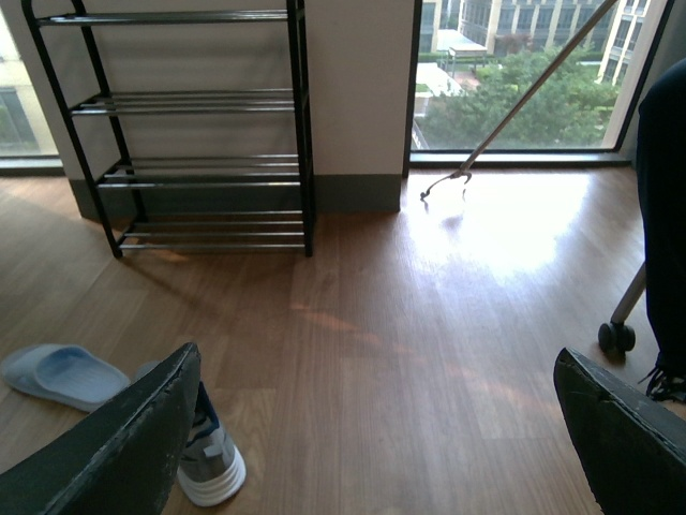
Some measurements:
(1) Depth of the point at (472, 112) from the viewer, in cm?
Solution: 153.9 cm
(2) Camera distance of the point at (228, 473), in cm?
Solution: 59.2 cm
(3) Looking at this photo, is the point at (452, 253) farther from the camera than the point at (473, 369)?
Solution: Yes
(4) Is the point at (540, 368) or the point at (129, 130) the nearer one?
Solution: The point at (540, 368)
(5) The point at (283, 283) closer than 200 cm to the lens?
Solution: Yes
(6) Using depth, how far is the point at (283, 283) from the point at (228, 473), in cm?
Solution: 48.3 cm
